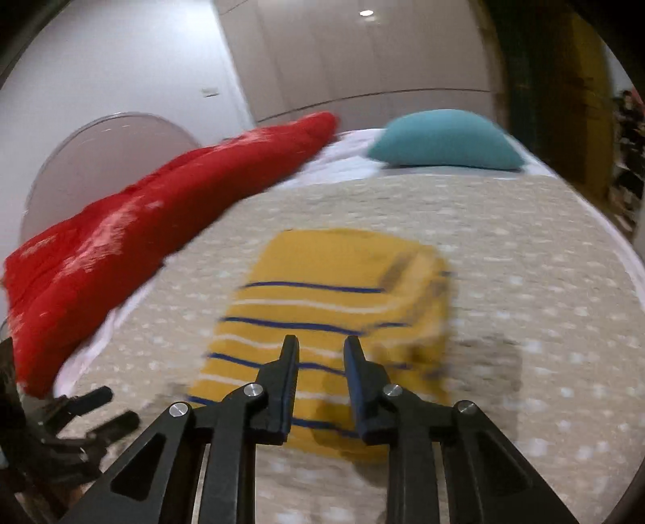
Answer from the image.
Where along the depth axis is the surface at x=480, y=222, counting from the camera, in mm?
roughly 316 mm
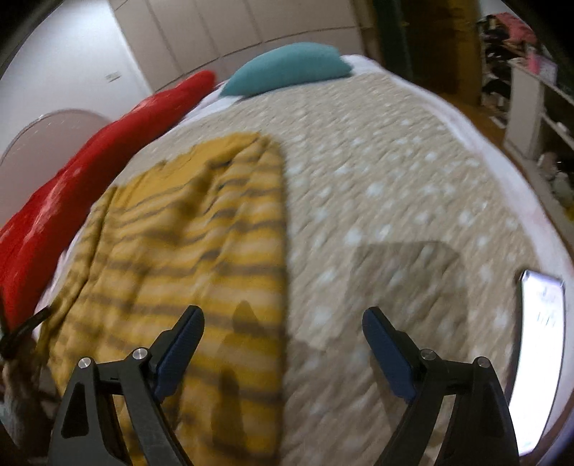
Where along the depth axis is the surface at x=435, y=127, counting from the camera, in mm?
roughly 274 mm
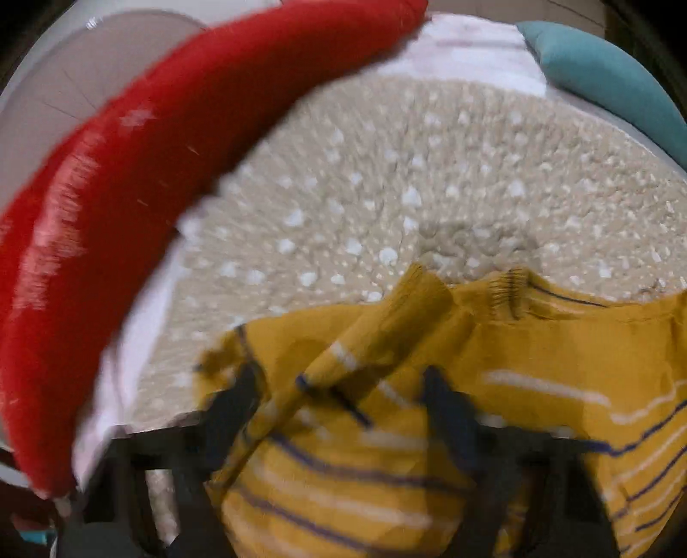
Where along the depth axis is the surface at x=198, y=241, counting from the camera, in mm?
roughly 261 mm
